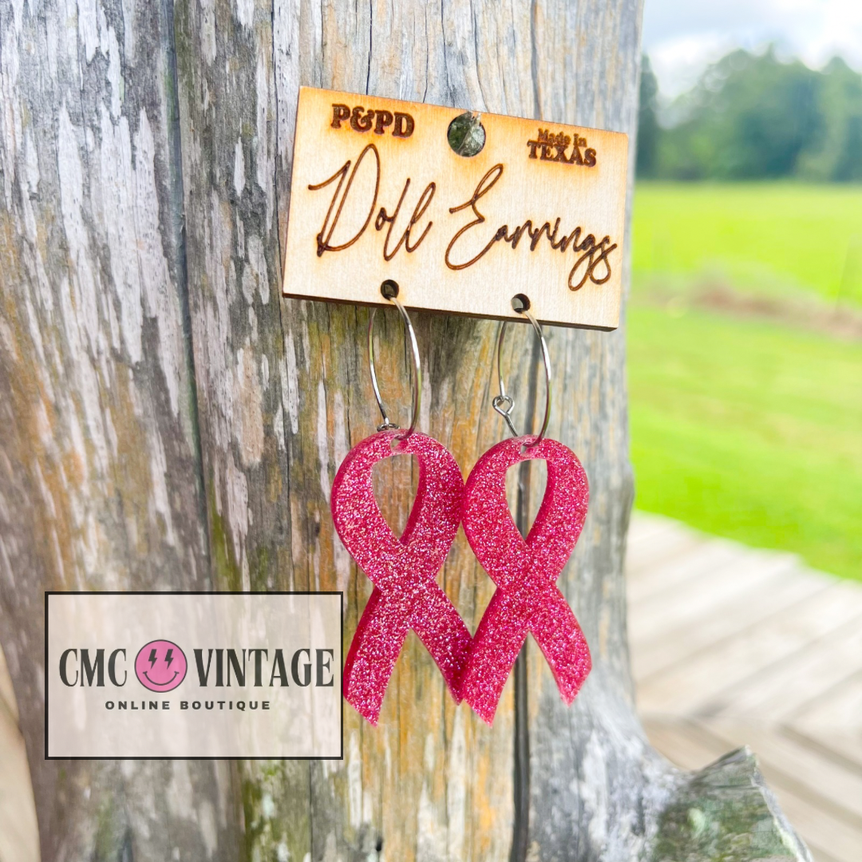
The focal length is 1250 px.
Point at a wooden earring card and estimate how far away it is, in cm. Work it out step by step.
Position in the image: (454, 211)
Edge pixels: (291, 183), (622, 237)
Size in the image = √((622 − 291)² + (237 − 183)²) = 335 px
True size ≈ 5.5 cm
Distance = focal length × true size / size in the image = 1250 × 5.5 / 335 = 20.5 cm
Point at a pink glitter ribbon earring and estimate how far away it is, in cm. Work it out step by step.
Position in the image: (400, 554)
Edge pixels: (376, 723), (393, 282)
Size in the image = √((393 − 376)² + (723 − 282)²) = 441 px
True size ≈ 7.4 cm
Distance = focal length × true size / size in the image = 1250 × 7.4 / 441 = 21.0 cm
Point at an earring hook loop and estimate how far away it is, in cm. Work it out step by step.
Position in the image: (411, 337)
Edge pixels: (389, 278), (402, 439)
Size in the image = √((402 − 389)² + (439 − 278)²) = 162 px
True size ≈ 2.6 cm
Distance = focal length × true size / size in the image = 1250 × 2.6 / 162 = 20.1 cm
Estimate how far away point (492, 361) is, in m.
0.230
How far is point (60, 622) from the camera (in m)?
0.256
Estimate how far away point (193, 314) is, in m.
0.228
